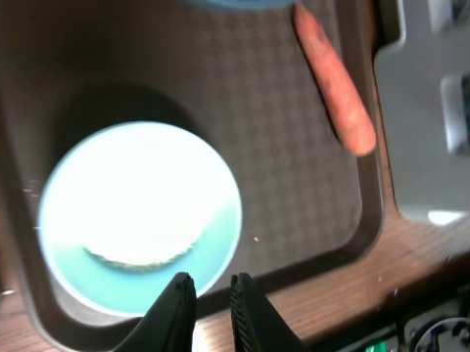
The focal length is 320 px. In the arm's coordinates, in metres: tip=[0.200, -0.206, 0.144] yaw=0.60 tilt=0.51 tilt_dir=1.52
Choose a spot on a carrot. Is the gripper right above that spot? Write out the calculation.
Carrot: at (345, 106)
Where the gripper would land: (143, 212)
Gap right in the picture ≈ 0.160 m
Gap up in the picture ≈ 0.083 m
Picture right, in the arm's axes = (cos(yaw), sin(yaw)) = (cos(0.60), sin(0.60)) = (0.825, 0.565)
Picture up, in the arm's axes = (-sin(yaw), cos(yaw)) = (-0.565, 0.825)
Move = gap right × picture right + gap up × picture up = 0.160 × (0.825, 0.565) + 0.083 × (-0.565, 0.825) = (0.085, 0.159) m
Target = tip + move = (0.200, -0.206) + (0.085, 0.159) = (0.285, -0.047) m
Distance to move = √(0.085² + 0.159²) = 0.180 m
Lined up (within 0.02 m)? 0.180 ≥ 0.02, so no
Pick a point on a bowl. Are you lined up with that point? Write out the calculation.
Bowl: at (142, 182)
Where the gripper would land: (143, 212)
Gap right in the picture ≈ -0.001 m
Gap up in the picture ≈ 0.021 m
Picture right, in the arm's axes = (cos(yaw), sin(yaw)) = (cos(0.60), sin(0.60)) = (0.825, 0.565)
Picture up, in the arm's axes = (-sin(yaw), cos(yaw)) = (-0.565, 0.825)
Move = gap right × picture right + gap up × picture up = -0.001 × (0.825, 0.565) + 0.021 × (-0.565, 0.825) = (-0.013, 0.017) m
Target = tip + move = (0.200, -0.206) + (-0.013, 0.017) = (0.187, -0.189) m
Distance to move = √((-0.013)² + 0.017²) = 0.021 m
Lined up (within 0.02 m)? 0.021 ≥ 0.02, so no
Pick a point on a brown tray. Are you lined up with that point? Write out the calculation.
Brown tray: at (85, 65)
Where the gripper would land: (143, 212)
Gap right in the picture ≈ -0.039 m
Gap up in the picture ≈ 0.103 m
Picture right, in the arm's axes = (cos(yaw), sin(yaw)) = (cos(0.60), sin(0.60)) = (0.825, 0.565)
Picture up, in the arm's axes = (-sin(yaw), cos(yaw)) = (-0.565, 0.825)
Move = gap right × picture right + gap up × picture up = -0.039 × (0.825, 0.565) + 0.103 × (-0.565, 0.825) = (-0.090, 0.063) m
Target = tip + move = (0.200, -0.206) + (-0.090, 0.063) = (0.110, -0.143) m
Distance to move = √((-0.090)² + 0.063²) = 0.110 m
Lined up (within 0.02 m)? 0.110 ≥ 0.02, so no
